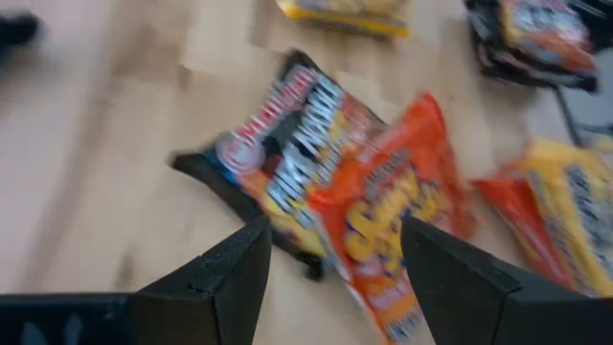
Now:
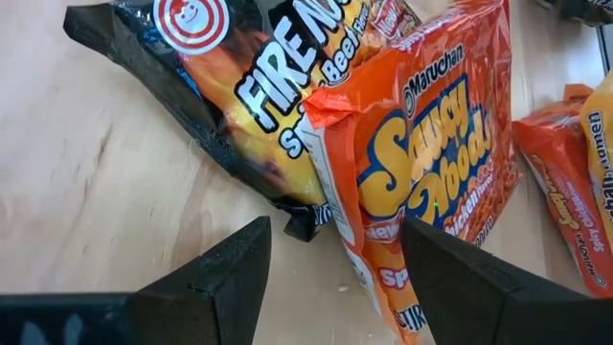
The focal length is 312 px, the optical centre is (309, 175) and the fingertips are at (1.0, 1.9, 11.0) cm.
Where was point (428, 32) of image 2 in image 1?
[379, 144]
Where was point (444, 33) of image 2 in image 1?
[391, 142]
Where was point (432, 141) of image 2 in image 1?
[390, 211]
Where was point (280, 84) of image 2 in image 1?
[292, 184]
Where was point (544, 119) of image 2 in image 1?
[503, 174]
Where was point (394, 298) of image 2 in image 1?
[380, 316]
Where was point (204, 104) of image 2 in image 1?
[248, 200]
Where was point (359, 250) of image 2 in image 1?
[352, 283]
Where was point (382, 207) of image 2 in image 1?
[362, 255]
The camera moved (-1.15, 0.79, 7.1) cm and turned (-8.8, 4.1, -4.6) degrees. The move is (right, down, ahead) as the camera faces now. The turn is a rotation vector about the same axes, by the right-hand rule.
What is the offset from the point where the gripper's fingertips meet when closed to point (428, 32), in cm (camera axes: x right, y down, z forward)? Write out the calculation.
In image 1: (379, 144)
Lens distortion: small
Corrected for the turn = (379, 144) rotated by (8.8, -4.1, 4.6) degrees = (362, 100)
Shift in y = 100 - 32 = 68 px
Pixels from centre = 100 - 175 = -75 px
Depth = (focal length * move down - pixels from centre * move ahead) / shift = (312 * 0.79 - (-75) * 7.1) / 68 = (246.48 - (-532.5)) / 68 = 778.98 / 68 = 11.5 cm
Right of the camera = (x - centre x) * depth / focal length = (428 - 309) * 11.5 / 312 = 4.4 cm
Down from the camera = (y - centre y) * depth / focal length = (32 - 175) * 11.5 / 312 = -5.3 cm
From the fingertips = (right, down, depth) - fingertips = (4.4, -5.3, 11.5) - (1.0, 1.9, 11.0) = (3.4, -7.2, 0.5) cm
Between the fingers? no
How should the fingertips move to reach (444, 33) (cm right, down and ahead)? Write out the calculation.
In image 1: (391, 142)
Lens distortion: small
Corrected for the turn = (391, 142) rotated by (8.8, -4.1, 4.6) degrees = (374, 99)
Shift in x = 374 - 444 = -70 px
Pixels from centre = 374 - 309 = 65 px
Depth = (focal length * move right - pixels from centre * move ahead) / shift = (312 * (-1.15) - 65 * 7.1) / (-70) = (-358.8 - 461.5) / (-70) = -820.3 / (-70) = 11.7 cm
Right of the camera ~ 5.2 cm
Down from the camera ~ -5.4 cm
From the fingertips = (right, down, depth) - fingertips = (5.2, -5.4, 11.7) - (1.0, 1.9, 11.0) = (4.2, -7.3, 0.7) cm
Between the fingers? no
